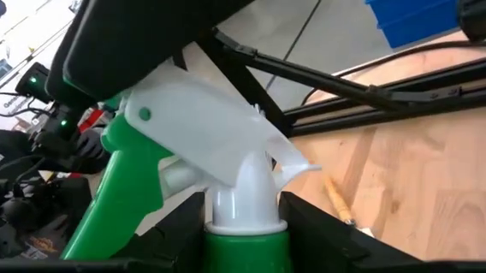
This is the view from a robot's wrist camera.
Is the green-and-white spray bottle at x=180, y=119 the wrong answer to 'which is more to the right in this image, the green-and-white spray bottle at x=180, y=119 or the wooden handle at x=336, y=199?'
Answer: yes
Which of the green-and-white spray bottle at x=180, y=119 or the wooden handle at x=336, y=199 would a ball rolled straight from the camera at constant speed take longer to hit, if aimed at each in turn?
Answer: the wooden handle
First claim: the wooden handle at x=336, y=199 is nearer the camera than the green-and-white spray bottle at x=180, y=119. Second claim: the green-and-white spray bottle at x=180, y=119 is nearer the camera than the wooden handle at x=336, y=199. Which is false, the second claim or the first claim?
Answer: the first claim
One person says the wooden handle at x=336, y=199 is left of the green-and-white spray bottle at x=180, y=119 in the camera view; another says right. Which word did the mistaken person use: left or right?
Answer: left
